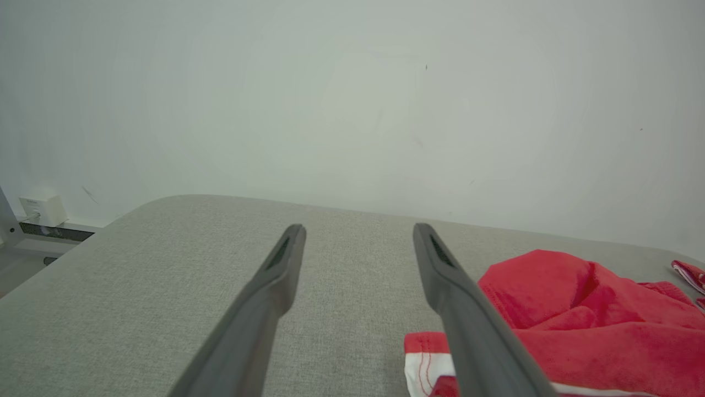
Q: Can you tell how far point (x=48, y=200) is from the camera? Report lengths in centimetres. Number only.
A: 69.3
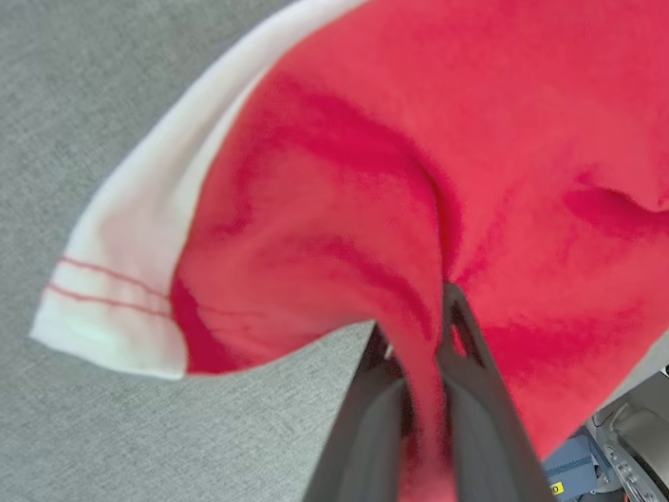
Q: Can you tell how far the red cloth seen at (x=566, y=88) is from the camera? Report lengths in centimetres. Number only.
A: 15.6
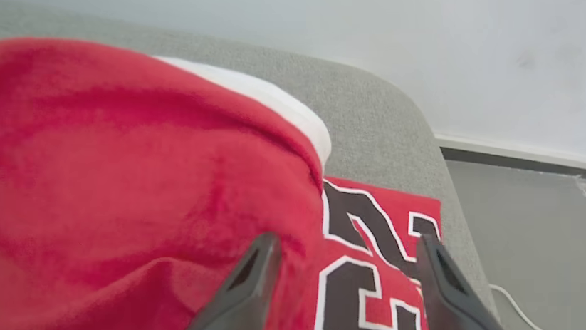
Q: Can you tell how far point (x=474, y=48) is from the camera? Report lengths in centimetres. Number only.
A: 52.1
